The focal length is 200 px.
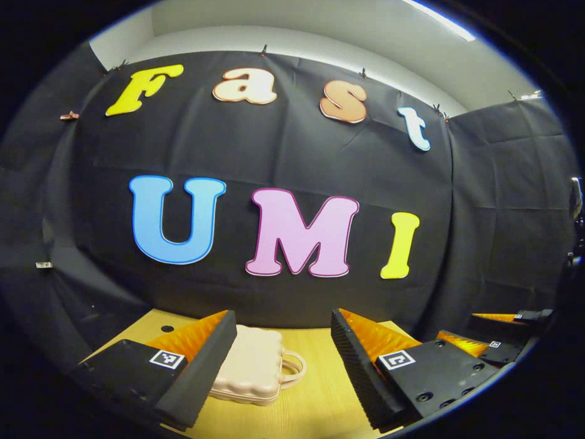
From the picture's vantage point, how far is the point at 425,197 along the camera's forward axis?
76.7cm

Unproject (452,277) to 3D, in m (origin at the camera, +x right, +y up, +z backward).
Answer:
(0.836, -0.339, -0.765)

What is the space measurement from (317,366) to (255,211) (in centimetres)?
62.4

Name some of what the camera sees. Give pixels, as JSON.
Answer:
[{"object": "suitcase", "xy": [254, 372]}]

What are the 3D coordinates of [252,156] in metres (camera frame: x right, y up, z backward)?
(-0.123, 0.221, -0.589)

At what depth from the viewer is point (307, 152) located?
63.3 cm

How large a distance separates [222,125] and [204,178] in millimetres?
205

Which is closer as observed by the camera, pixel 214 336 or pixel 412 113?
pixel 214 336

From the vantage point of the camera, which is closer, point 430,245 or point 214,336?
point 214,336

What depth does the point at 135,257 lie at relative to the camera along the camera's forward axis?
55.6 cm

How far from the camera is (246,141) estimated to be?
0.582 m

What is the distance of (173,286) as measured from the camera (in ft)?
2.005

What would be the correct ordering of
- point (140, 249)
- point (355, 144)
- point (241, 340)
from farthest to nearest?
point (355, 144) > point (140, 249) > point (241, 340)

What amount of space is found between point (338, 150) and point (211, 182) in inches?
17.09

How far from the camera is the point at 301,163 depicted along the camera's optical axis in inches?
24.80

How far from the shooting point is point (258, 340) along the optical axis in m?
0.472

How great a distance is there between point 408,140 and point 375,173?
0.299 meters

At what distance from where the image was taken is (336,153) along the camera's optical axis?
2.160ft
